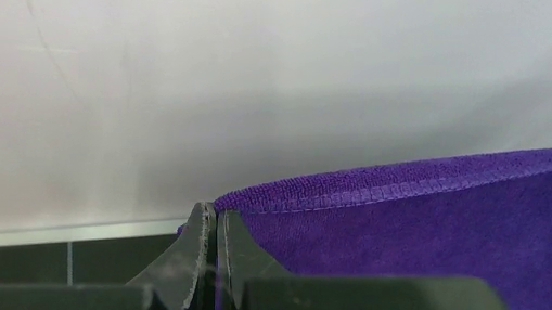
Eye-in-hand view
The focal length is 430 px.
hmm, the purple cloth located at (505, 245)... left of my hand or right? right
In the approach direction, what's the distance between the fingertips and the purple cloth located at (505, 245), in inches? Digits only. 1.0
